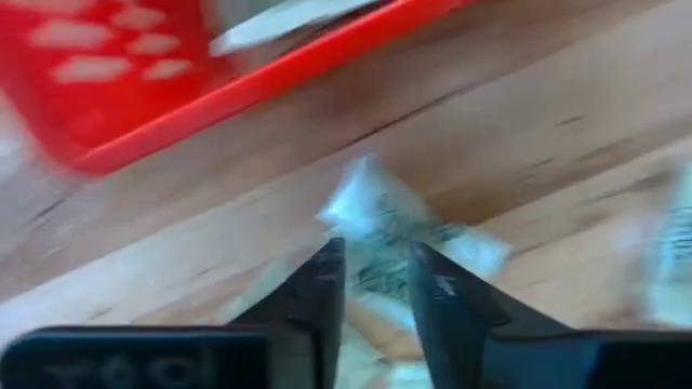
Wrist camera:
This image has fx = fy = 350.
Q1. Give me the side offset to the red basket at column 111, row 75, measured from the fingertips.
A1. left: 6.0 cm

Q2. Give me the depth of the red basket.
A2. 7.4 cm

